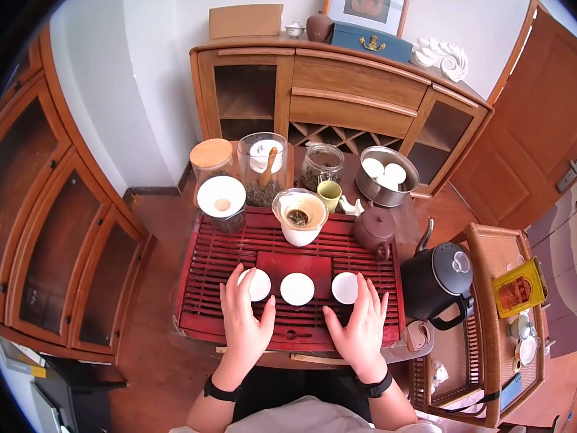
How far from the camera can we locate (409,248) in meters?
0.490

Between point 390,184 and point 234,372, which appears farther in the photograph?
point 390,184

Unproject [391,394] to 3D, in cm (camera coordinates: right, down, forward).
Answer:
(16.4, 29.0, 24.6)

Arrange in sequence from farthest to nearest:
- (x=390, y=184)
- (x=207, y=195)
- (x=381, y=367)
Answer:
(x=390, y=184), (x=207, y=195), (x=381, y=367)

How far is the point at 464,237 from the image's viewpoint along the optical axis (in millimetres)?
583

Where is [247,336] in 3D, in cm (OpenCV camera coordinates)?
(-6.3, 17.0, 28.1)

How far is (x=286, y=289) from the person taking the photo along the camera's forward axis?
33.2 centimetres

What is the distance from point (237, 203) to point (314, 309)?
229 millimetres

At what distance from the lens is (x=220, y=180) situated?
38.9cm

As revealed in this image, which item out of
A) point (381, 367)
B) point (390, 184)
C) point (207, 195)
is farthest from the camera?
point (390, 184)

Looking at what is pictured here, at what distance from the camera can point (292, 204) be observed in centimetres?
37.7

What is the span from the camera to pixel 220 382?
26.6cm

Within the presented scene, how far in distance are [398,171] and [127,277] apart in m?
1.368

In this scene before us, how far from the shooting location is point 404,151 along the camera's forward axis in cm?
99.7

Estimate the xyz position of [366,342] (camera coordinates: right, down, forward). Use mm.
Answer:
(116, 192, 283)

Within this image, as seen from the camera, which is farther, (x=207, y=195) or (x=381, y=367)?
(x=207, y=195)

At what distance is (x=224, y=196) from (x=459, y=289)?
457mm

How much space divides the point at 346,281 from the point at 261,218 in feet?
0.731

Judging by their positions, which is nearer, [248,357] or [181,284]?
[248,357]

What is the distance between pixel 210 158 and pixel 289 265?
0.930ft

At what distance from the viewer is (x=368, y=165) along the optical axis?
0.543 metres

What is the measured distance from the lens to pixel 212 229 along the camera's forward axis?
1.447ft

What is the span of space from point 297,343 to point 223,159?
39.0 centimetres
